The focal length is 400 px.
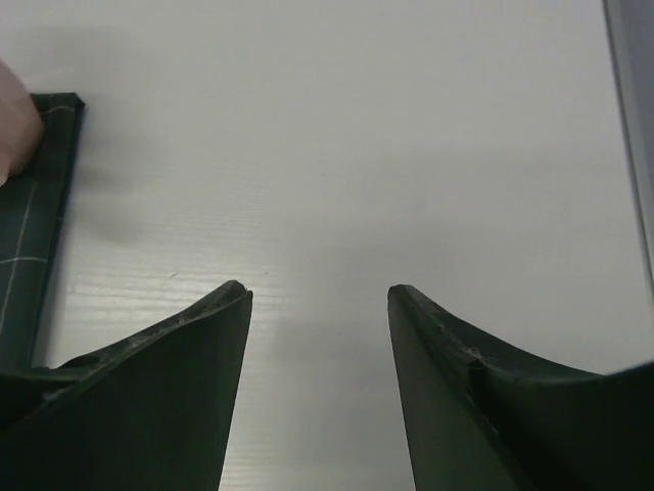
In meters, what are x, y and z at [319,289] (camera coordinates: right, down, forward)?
(-0.003, 0.028, 0.238)

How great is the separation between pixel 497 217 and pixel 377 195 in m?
0.078

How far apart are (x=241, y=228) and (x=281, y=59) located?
0.122 metres

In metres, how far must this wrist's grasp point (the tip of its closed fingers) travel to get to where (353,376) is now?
0.100

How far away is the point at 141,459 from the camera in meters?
0.065

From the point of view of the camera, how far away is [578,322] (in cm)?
24.3

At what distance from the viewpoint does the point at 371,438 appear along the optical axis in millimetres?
222

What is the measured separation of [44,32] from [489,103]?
30.8 cm

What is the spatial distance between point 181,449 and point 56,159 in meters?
0.225

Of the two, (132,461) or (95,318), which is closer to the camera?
(132,461)

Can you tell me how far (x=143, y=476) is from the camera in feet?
0.225

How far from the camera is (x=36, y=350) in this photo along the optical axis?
0.218 m

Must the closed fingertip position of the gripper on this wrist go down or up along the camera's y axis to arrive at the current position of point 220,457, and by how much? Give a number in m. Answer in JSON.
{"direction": "down", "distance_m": 0.041}

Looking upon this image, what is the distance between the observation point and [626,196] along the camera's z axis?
26.6 centimetres

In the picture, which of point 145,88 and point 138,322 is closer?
point 138,322

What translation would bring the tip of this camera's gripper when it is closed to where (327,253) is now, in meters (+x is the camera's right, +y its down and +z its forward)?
(0.004, -0.012, 0.094)

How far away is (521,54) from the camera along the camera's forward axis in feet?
0.937

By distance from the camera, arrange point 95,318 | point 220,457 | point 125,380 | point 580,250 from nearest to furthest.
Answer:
point 125,380
point 220,457
point 95,318
point 580,250

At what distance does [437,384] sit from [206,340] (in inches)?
2.15

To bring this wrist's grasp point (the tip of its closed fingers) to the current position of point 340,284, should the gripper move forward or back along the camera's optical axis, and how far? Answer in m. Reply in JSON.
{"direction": "forward", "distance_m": 0.090}

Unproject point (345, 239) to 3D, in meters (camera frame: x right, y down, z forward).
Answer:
(0.013, -0.002, 0.246)

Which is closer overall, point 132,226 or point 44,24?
point 132,226

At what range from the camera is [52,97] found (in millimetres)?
246

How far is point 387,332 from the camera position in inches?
9.26

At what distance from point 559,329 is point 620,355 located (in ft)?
0.132

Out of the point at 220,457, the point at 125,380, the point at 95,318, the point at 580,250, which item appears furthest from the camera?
the point at 580,250

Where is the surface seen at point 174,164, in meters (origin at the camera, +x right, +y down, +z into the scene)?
(-0.094, -0.049, 0.252)
